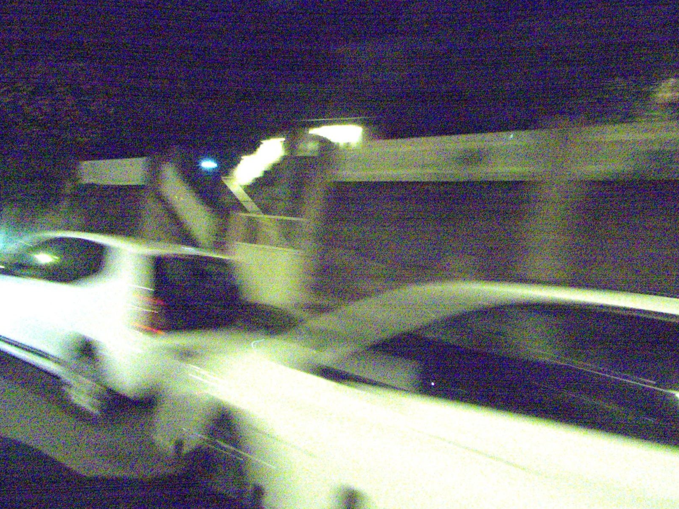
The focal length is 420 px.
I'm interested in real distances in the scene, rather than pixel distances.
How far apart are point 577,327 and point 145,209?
1001 cm

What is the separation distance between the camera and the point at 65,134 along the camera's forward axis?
14195 mm

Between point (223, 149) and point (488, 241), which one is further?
point (223, 149)

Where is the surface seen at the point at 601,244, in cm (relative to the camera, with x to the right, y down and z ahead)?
(303, -11, 467)

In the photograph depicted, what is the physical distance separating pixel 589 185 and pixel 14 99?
15403 mm

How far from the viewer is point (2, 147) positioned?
48.6ft

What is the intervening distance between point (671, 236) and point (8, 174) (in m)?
18.0

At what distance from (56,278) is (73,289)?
1.59ft

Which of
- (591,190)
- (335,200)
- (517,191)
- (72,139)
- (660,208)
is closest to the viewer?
(660,208)

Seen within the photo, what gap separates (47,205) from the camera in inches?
508

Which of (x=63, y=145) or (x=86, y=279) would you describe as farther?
(x=63, y=145)

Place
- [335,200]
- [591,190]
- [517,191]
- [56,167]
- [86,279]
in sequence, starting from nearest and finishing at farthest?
[86,279], [591,190], [517,191], [335,200], [56,167]

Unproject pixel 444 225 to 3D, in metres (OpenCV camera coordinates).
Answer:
(1.48, -0.40, 5.80)

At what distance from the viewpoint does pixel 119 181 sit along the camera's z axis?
11018 millimetres

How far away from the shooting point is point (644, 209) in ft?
14.6

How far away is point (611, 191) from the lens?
15.4 feet

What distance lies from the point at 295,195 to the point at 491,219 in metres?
5.62

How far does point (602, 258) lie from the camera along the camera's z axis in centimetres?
464

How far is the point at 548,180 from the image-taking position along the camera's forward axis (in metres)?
5.07

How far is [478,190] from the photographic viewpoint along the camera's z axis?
5.54 metres

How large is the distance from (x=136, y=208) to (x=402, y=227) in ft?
23.0

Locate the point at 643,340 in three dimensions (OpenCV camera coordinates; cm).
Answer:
(108, 30, 142)

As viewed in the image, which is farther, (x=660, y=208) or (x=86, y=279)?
(x=660, y=208)
